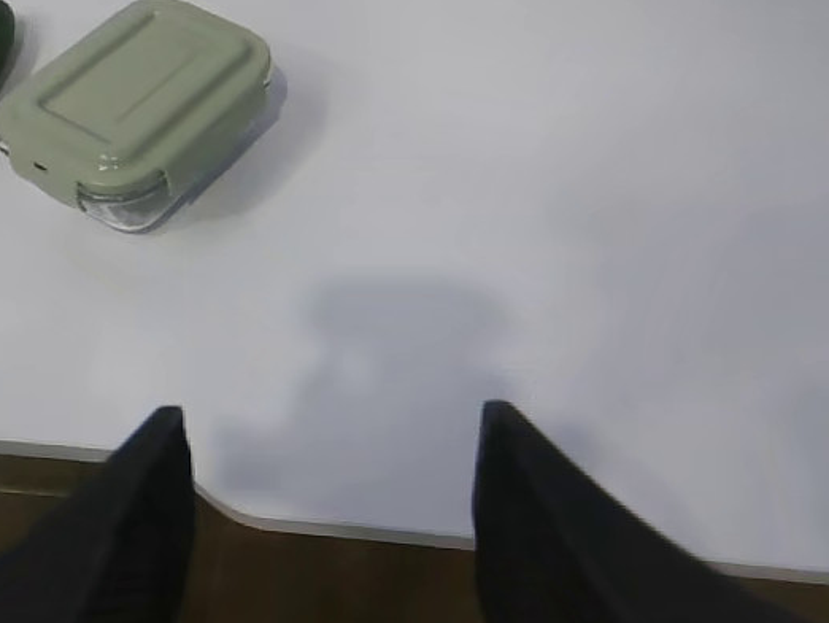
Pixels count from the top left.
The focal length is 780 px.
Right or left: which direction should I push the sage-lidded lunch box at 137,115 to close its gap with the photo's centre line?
right
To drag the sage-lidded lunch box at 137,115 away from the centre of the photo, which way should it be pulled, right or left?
left
